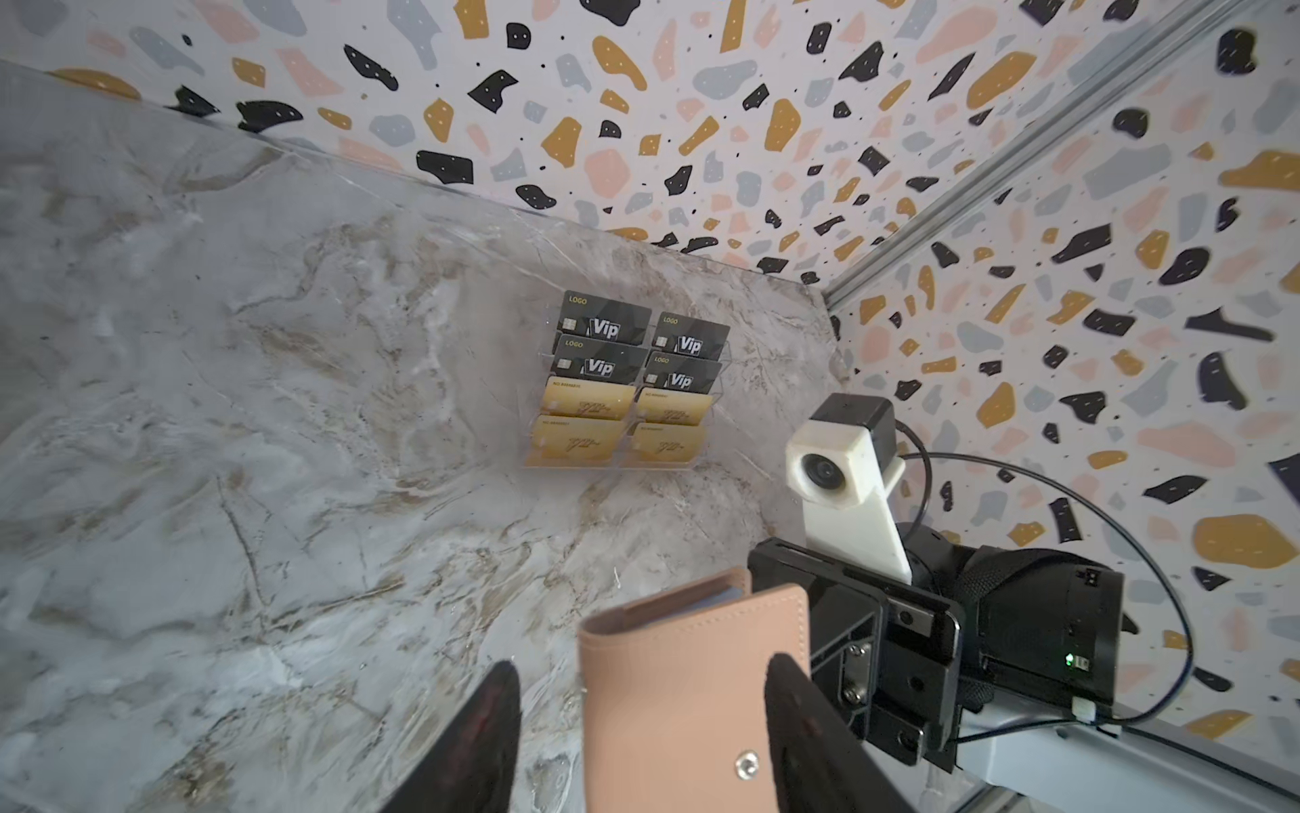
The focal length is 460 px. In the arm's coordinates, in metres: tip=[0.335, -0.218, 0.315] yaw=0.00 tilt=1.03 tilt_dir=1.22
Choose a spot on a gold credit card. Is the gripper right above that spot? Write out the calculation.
Gold credit card: at (579, 399)
Spot straight below the gripper: (427, 684)
Error right in the picture ~ 0.080 m
Error up in the picture ~ 0.211 m
Picture right, in the arm's axes = (cos(yaw), sin(yaw)) = (cos(0.00), sin(0.00)) = (1.000, 0.000)
Picture up, in the arm's axes = (-sin(yaw), cos(yaw)) = (0.000, 1.000)
Move = error right * picture right + error up * picture up = 0.080 * (1.000, 0.000) + 0.211 * (0.000, 1.000) = (0.080, 0.211) m
New position = tip + move = (0.335, -0.218) + (0.080, 0.211) = (0.415, -0.007) m
Distance to move = sqrt(0.080**2 + 0.211**2) = 0.226 m
Lined up (within 0.02 m)? 0.226 >= 0.02, so no
